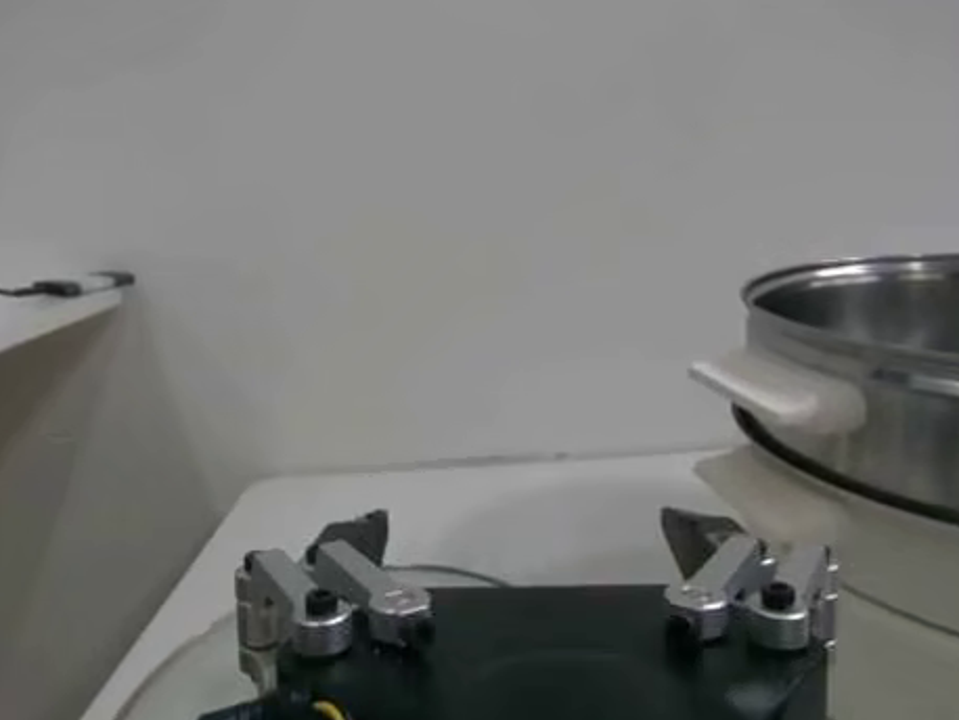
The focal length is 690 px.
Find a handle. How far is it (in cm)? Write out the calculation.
Pixel: (794, 398)
Endpoints: (693, 364), (864, 422)
Apparent span = √((864 − 693)² + (422 − 364)²) = 181 px
Real span ≈ 8.9 cm
Depth = focal length × real span / apparent span = 690 × 8.9 / 181 = 33.9 cm
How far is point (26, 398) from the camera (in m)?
0.698
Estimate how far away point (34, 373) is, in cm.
69.0
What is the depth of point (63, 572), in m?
0.758
